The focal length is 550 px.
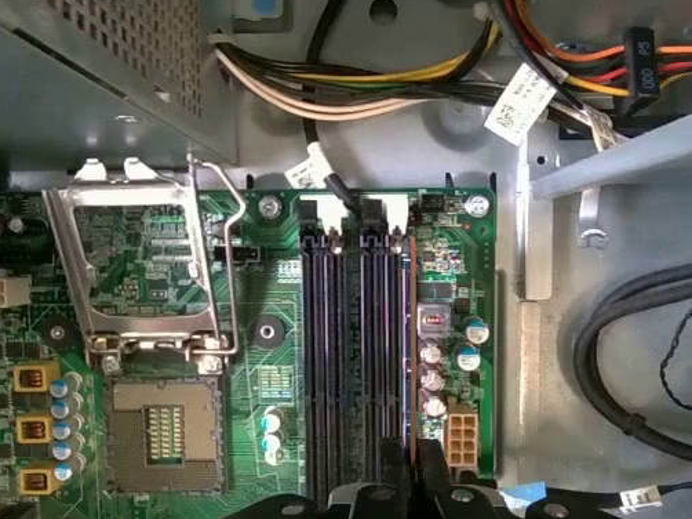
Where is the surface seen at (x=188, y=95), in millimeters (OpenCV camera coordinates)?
(-43, -44, 152)

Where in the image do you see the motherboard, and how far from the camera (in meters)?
(14, 239), 0.195 meters

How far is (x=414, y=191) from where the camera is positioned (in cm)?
19.0

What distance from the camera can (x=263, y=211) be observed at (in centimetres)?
19.1

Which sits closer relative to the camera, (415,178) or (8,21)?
(8,21)

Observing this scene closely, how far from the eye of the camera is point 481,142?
7.83 inches

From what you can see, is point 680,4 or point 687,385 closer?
point 680,4

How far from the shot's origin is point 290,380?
0.635ft

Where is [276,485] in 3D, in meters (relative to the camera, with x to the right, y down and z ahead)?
(-0.025, 0.082, 0.195)

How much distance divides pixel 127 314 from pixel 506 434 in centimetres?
14.6

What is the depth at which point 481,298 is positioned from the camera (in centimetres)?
19.0

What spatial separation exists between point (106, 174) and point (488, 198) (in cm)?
12.4

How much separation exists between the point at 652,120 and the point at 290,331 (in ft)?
0.451

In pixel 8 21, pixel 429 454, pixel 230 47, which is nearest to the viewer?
pixel 8 21

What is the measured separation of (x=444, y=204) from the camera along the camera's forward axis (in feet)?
0.614

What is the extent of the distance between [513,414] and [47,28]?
0.605ft

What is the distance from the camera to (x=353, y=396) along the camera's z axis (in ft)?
0.614

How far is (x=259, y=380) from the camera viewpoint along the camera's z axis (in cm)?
19.4
